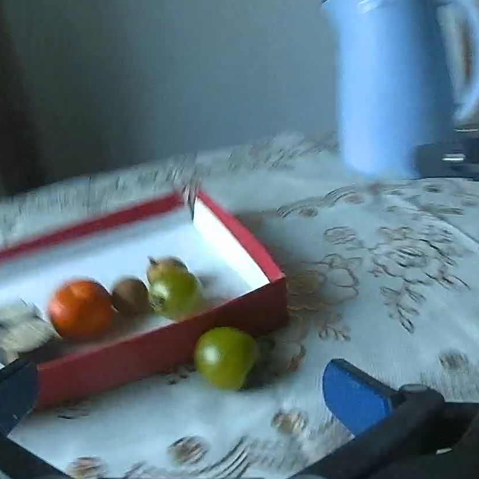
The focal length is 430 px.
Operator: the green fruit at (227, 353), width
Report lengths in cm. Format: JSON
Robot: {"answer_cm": 3.2}
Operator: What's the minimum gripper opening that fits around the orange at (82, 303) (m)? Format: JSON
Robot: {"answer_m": 0.042}
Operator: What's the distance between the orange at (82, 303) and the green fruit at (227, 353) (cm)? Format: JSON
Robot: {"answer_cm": 10.7}
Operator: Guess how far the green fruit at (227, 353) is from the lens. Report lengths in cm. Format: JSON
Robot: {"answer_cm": 21.3}
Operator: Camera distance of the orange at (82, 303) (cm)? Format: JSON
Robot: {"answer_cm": 27.2}
